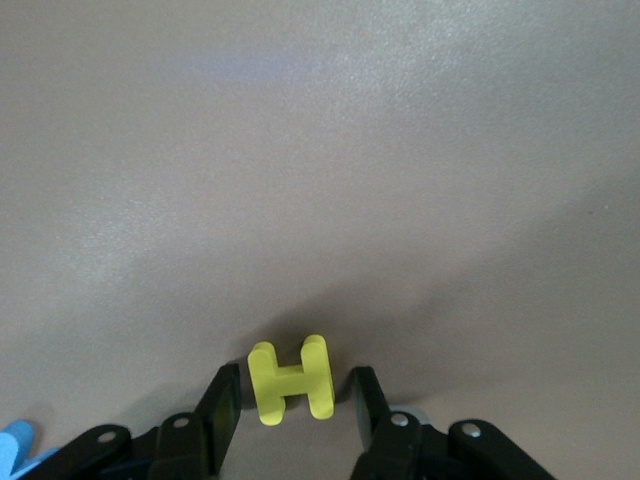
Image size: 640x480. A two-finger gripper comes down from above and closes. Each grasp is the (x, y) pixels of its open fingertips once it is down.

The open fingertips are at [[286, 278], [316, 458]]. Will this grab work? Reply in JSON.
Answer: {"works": true}

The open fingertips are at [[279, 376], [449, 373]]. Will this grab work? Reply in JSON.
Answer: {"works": false, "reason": "finger_hits_object"}

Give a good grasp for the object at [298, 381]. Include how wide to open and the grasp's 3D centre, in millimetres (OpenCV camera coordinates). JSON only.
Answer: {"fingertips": [[230, 380], [359, 365]], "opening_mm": 51, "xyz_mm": [-11, 51, 150]}

